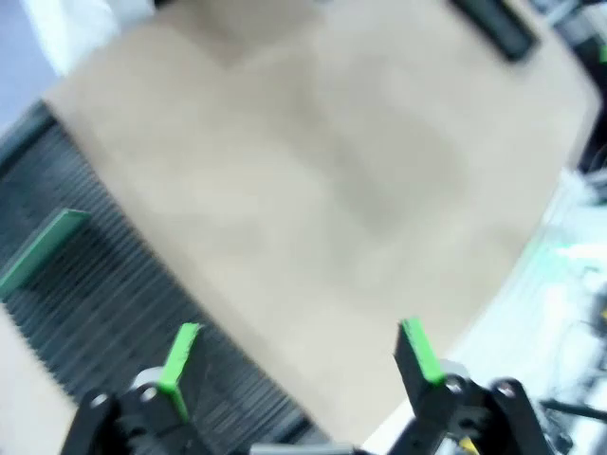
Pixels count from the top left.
Input: What depth would a depth sensor at the camera report for the spot at (x=357, y=372)?
[A] 226 cm [B] 122 cm [C] 66 cm [D] 36 cm
Output: D
Input: How much distance separates the camera from the spot at (x=438, y=234)?
[A] 41 cm [B] 21 cm
Output: A
Input: Depth reading at the spot at (x=460, y=335)?
[A] 40 cm [B] 79 cm [C] 157 cm
Output: A
Input: Tell me how far into the scene the spot at (x=283, y=391) sits, measured from the camera.
[A] 19 cm [B] 34 cm [C] 58 cm
Output: B
Input: How far does the camera sit from the spot at (x=204, y=279)?
[A] 71 cm [B] 34 cm
Output: B
Input: Camera distance of the spot at (x=231, y=336)?
[A] 34 cm [B] 16 cm
Output: A
